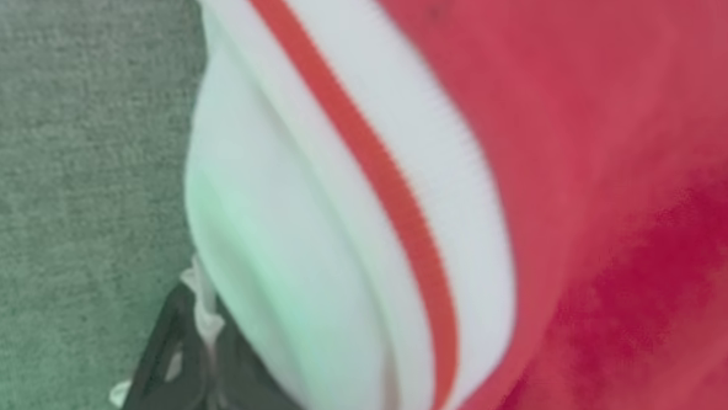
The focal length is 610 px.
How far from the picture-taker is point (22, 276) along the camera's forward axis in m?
0.083

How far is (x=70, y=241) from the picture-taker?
0.084 metres

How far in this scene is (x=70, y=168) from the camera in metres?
0.082

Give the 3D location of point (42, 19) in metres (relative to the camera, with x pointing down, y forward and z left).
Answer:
(-0.026, 0.077, 0.045)

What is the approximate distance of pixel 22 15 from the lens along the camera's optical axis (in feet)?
0.250

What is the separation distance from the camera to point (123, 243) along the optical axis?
8.7cm

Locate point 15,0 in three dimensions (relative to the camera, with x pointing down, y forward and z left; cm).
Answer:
(-2.9, 7.6, 4.8)

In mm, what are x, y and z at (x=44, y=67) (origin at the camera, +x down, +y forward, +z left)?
(-20, 79, 45)

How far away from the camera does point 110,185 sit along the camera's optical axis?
0.085 metres

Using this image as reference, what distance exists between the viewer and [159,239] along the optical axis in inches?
3.49

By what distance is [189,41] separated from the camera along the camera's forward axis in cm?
8.5

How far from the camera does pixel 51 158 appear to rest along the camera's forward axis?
0.081 m
